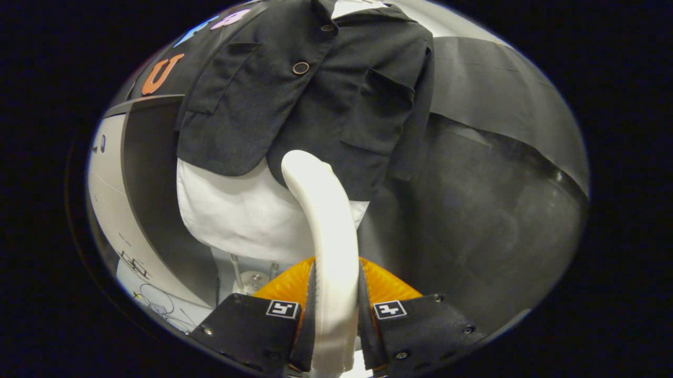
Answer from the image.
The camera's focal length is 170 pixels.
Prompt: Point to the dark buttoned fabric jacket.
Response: x=310, y=89

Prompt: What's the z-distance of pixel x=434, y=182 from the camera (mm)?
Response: 471 millimeters

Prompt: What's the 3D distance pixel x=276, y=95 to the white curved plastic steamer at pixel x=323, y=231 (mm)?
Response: 181 millimeters

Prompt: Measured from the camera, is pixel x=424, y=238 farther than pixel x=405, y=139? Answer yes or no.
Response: Yes

